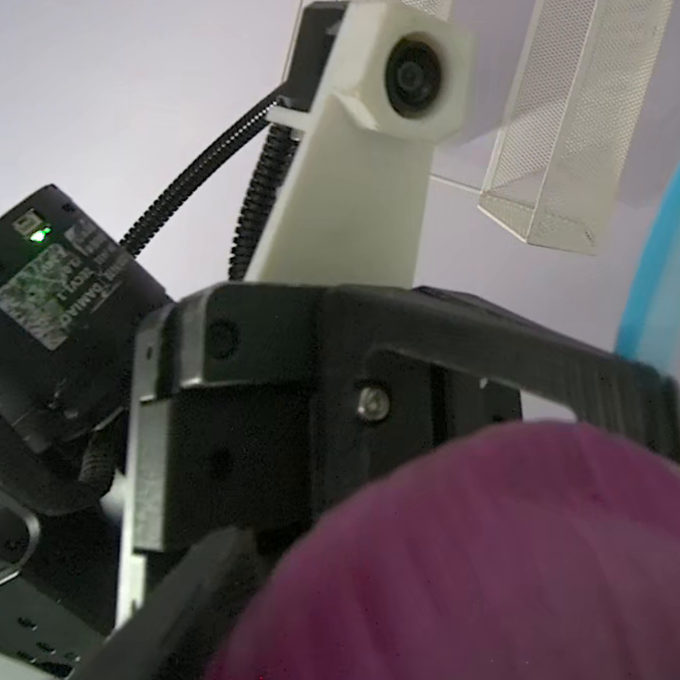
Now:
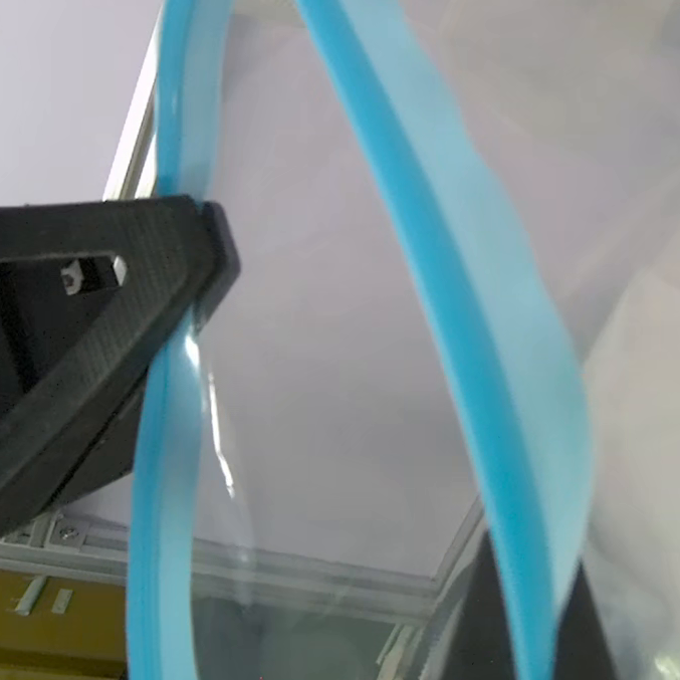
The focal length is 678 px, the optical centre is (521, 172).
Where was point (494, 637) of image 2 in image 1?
on the gripper
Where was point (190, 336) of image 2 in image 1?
moved
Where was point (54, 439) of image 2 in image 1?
moved
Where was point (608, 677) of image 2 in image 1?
on the gripper
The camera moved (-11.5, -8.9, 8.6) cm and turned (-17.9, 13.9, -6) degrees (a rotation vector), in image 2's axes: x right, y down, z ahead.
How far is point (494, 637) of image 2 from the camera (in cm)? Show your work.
In image 1: it moves with the camera, so can't triangulate
Depth ≈ 7.1 cm
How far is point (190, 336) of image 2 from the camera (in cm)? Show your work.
In image 1: it moved, so can't triangulate
Depth ≈ 13.2 cm
